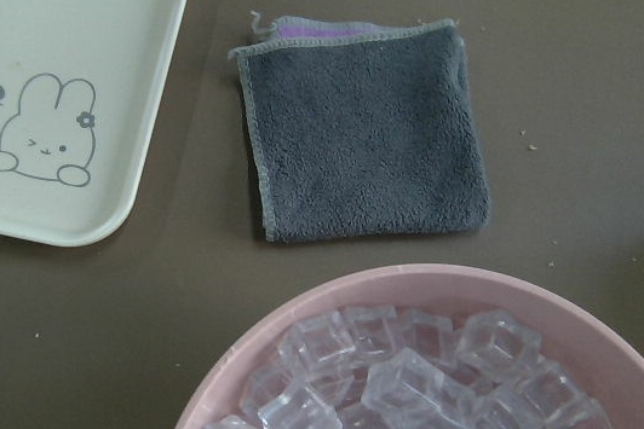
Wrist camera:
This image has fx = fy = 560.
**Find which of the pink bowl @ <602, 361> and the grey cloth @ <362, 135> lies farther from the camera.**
grey cloth

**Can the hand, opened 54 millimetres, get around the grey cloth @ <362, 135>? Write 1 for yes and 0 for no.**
0

